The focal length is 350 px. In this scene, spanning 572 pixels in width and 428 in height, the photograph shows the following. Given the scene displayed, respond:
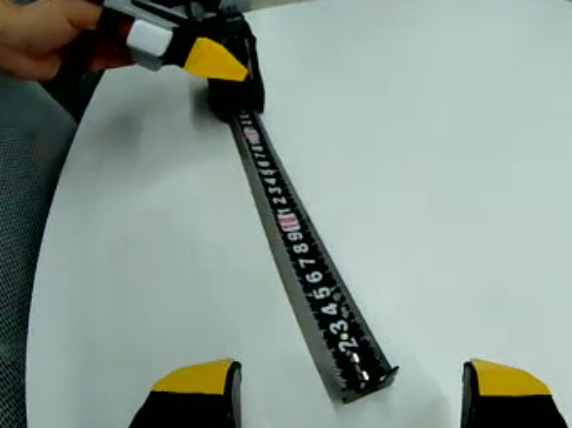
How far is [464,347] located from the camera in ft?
0.460

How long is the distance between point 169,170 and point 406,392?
229mm

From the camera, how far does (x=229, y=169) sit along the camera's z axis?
0.849 ft

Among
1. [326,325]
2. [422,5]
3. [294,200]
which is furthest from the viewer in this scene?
[422,5]

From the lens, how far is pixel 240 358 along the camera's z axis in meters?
0.157

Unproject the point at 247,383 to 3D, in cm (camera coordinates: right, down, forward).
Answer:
(-2.0, 7.8, 14.9)

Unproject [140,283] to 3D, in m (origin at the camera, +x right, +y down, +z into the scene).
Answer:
(-0.086, 0.041, 0.193)

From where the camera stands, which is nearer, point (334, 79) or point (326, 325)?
point (326, 325)

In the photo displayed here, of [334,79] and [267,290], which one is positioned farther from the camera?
[334,79]

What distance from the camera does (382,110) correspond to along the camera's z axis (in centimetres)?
28.2

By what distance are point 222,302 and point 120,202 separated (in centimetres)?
13.1

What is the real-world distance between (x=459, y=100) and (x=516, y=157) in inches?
3.43

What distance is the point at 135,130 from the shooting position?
334mm

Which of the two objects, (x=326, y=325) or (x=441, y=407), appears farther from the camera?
(x=326, y=325)

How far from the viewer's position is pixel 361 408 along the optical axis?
13.3 centimetres

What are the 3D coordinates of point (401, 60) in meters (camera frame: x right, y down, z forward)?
(0.123, -0.170, 0.349)

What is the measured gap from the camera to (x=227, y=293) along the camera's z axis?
0.594 ft

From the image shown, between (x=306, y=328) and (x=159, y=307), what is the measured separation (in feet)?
0.265

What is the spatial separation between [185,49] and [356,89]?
167 millimetres

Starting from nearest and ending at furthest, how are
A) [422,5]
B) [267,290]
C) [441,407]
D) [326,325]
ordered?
1. [441,407]
2. [326,325]
3. [267,290]
4. [422,5]

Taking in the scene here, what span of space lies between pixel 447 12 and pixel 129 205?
538 millimetres

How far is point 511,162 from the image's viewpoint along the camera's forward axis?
8.15 inches

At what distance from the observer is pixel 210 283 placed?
18.7 cm
